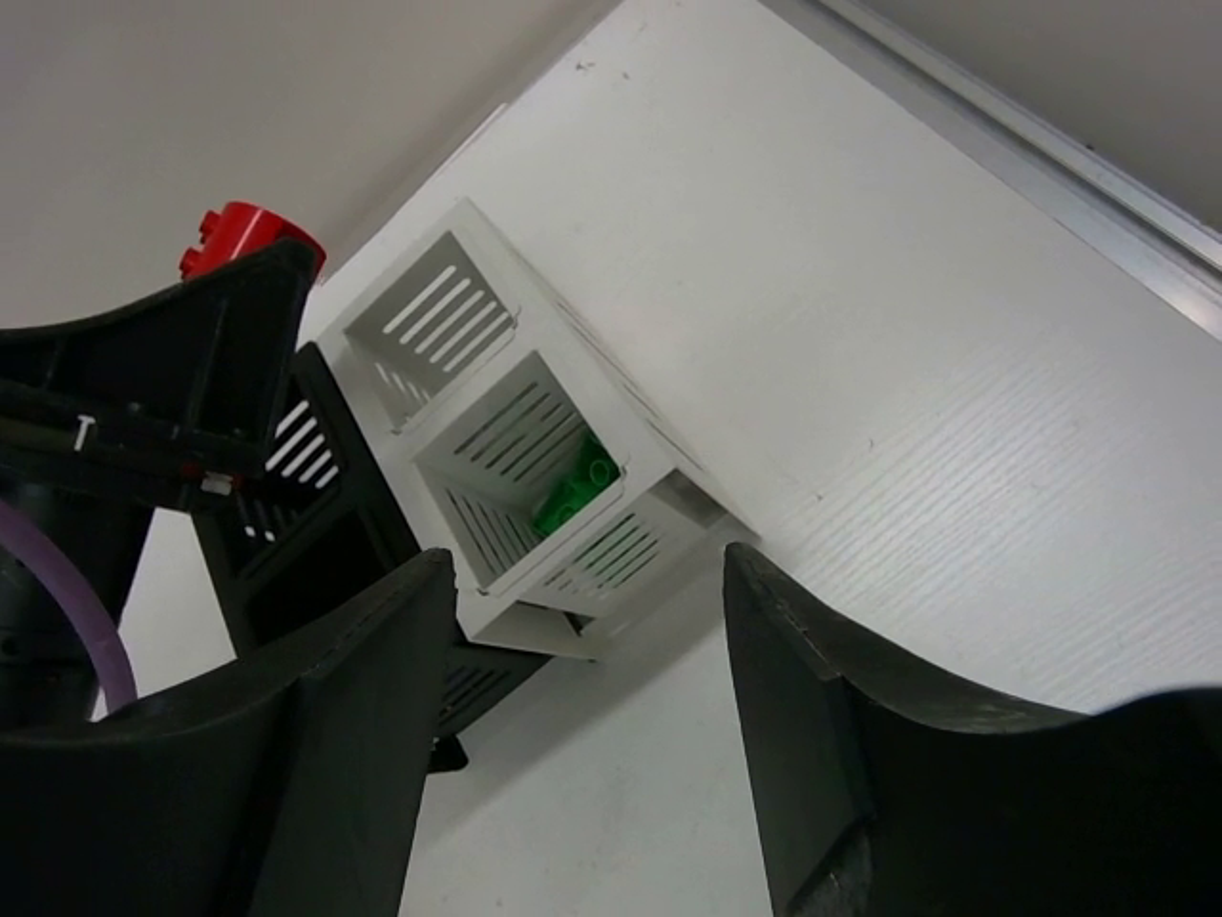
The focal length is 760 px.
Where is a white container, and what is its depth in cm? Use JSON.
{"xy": [478, 386], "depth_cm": 32.9}
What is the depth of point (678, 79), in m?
0.506
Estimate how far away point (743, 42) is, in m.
0.492
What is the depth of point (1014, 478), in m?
0.348
